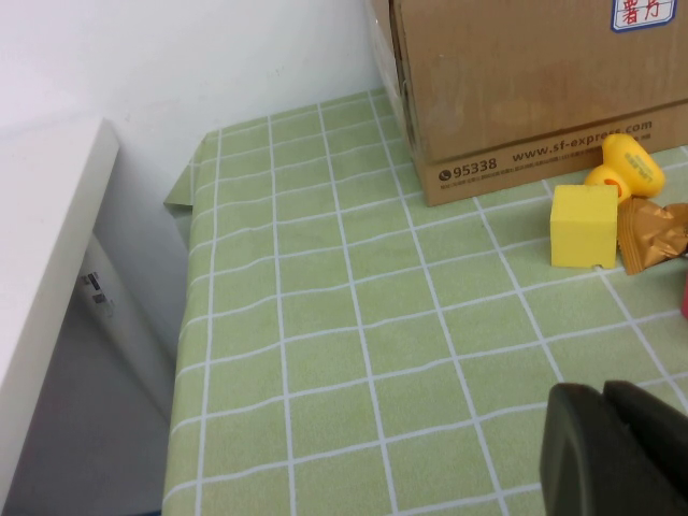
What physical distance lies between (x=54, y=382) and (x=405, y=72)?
0.67 meters

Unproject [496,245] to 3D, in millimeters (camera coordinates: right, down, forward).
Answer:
(103, -14, 432)

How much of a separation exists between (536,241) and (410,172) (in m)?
0.13

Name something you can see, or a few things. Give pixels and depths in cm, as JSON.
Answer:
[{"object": "white cabinet", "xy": [44, 269], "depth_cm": 48.0}]

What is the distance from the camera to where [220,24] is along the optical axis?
0.59 metres

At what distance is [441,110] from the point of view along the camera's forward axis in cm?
41.5

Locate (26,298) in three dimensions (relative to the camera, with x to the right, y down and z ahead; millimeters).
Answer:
(-219, 22, 456)

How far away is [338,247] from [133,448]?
66.5 cm

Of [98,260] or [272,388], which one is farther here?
[98,260]

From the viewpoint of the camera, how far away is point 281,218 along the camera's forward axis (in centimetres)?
50.5

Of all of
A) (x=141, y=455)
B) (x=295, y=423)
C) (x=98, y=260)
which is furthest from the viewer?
(x=141, y=455)

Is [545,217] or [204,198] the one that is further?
[204,198]

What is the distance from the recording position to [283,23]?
0.59 m

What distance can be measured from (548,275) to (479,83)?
127 mm

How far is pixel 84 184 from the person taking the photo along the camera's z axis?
22.49 inches

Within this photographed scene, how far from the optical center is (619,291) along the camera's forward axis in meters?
0.38

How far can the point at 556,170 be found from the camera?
1.527 ft

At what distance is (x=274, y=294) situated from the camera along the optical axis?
1.444 ft
